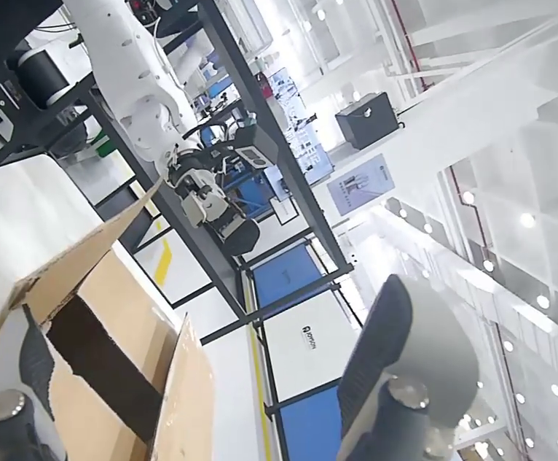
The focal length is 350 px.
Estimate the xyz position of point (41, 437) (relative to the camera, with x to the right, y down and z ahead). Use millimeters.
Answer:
(-51, 45, 62)

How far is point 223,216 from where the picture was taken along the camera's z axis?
0.521 metres

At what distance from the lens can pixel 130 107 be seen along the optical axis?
531mm

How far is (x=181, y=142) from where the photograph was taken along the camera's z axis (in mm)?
512

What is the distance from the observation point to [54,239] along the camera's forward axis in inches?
20.56

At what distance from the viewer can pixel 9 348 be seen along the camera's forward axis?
0.076 m

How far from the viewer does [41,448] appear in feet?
0.194

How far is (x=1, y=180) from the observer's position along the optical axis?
1.559 ft

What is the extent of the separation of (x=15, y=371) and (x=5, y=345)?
0.033 ft

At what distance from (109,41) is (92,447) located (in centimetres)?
51.3

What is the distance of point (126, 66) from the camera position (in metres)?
0.501

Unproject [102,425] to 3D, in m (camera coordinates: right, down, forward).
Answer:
(-0.134, 0.151, 0.230)

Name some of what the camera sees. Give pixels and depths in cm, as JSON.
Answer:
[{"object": "box", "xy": [122, 354], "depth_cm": 29.8}]
